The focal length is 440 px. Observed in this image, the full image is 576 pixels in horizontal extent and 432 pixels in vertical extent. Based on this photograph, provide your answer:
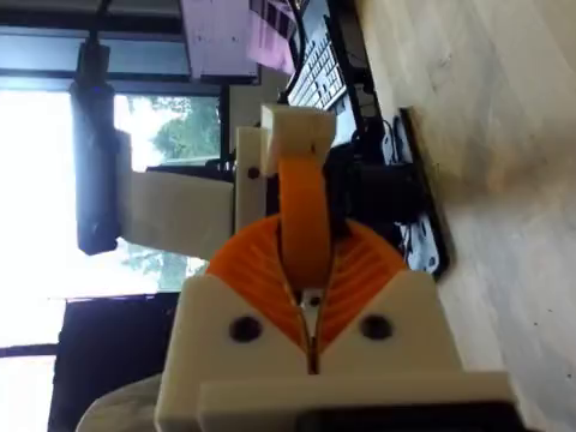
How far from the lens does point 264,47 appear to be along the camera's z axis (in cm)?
171.9

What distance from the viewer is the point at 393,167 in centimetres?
44.8

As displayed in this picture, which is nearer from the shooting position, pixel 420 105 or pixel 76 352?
pixel 420 105

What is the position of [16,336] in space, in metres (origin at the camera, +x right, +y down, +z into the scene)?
(-1.269, 0.564, 2.101)

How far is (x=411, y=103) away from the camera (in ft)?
1.614

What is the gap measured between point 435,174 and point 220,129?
92.69 inches

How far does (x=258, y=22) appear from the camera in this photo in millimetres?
1749

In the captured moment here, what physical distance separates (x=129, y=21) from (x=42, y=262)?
4.916 feet

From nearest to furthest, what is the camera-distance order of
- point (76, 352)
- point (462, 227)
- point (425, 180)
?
1. point (462, 227)
2. point (425, 180)
3. point (76, 352)

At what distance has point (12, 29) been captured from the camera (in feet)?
8.978

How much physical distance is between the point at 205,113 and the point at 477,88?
2.605m

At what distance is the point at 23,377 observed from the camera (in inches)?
77.30

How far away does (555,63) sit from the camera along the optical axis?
0.275 metres

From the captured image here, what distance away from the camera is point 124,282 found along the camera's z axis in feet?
7.625

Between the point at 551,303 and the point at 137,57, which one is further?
the point at 137,57

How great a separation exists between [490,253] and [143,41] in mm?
2829

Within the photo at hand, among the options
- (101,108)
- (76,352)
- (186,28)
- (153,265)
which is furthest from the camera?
(153,265)

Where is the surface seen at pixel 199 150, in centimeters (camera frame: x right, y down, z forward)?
(-55.1, -41.1, 277.1)

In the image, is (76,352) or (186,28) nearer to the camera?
(76,352)

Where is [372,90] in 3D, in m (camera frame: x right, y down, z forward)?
(0.128, -0.190, 0.660)

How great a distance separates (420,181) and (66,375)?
1.491 m

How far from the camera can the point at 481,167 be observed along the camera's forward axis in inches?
13.89

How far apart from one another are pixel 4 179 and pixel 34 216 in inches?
11.90
